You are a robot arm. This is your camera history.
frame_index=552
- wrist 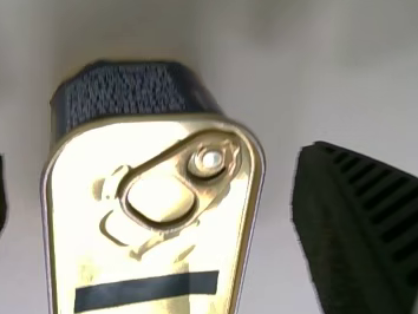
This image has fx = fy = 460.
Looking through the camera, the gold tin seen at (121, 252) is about 4.6 in away.
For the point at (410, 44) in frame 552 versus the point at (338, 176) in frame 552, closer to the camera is the point at (338, 176) in frame 552.
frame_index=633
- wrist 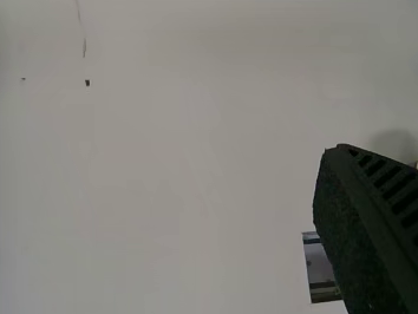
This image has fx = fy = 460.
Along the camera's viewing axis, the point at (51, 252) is 15.0 in out.
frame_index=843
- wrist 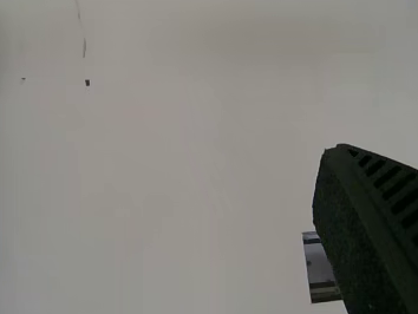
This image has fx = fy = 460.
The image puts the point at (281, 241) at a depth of 16.8 in.
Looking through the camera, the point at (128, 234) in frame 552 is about 4.5 in away.
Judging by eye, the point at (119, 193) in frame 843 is 15.9 in from the camera.
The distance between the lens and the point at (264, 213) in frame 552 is 7.6 in.
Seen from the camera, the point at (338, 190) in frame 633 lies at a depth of 4.0 in.
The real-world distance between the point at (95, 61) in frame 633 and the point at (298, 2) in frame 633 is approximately 8.9 in.
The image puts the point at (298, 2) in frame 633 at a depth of 19.2 in.
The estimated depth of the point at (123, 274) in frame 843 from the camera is 15.4 in.
